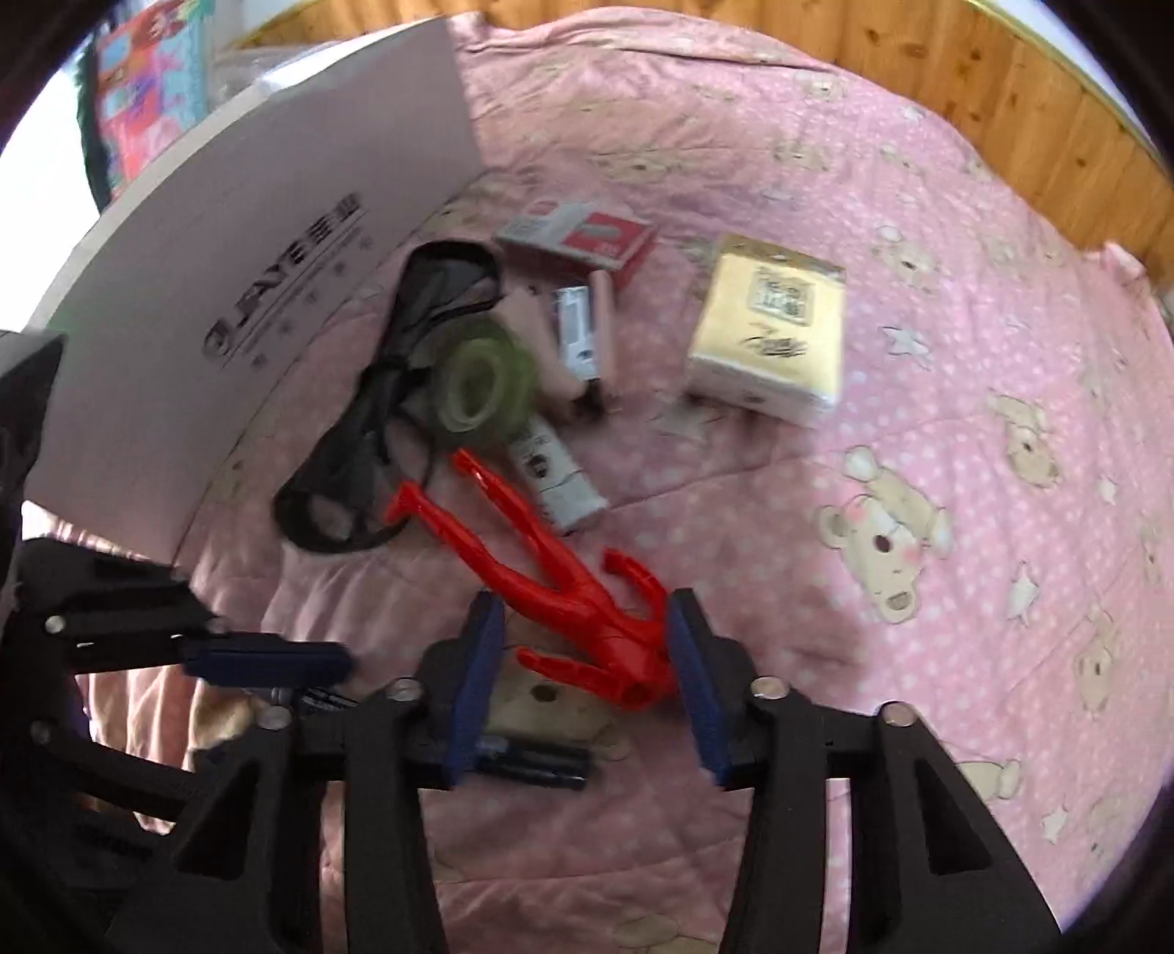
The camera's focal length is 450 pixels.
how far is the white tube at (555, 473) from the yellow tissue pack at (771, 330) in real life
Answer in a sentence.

The distance from the yellow tissue pack to the white tube is 9.1 cm.

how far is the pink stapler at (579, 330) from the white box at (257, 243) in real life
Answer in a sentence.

The distance from the white box to the pink stapler is 14.9 cm.

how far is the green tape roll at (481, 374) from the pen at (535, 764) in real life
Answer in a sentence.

The distance from the pen to the green tape roll is 12.8 cm.

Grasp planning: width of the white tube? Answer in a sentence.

The real-world width of the white tube is close to 1.7 cm.

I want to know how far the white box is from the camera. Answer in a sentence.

The white box lies at roughly 13.7 cm from the camera.

